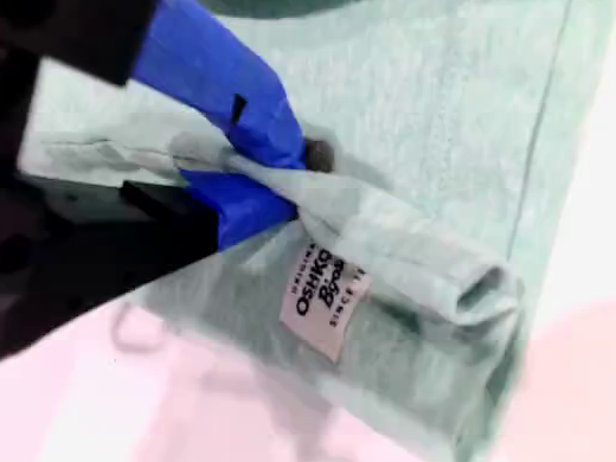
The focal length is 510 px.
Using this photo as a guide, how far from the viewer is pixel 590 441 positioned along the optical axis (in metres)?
0.086

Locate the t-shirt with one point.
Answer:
[455,96]

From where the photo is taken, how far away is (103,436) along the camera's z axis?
0.171 meters

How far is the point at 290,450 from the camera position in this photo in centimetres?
12.5

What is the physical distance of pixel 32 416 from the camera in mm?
197

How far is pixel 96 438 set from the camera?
17.3cm

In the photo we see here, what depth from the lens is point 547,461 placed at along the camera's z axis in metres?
0.091

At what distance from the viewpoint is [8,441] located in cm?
20.8

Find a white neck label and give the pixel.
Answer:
[322,297]

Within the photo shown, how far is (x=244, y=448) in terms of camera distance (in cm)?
13.4
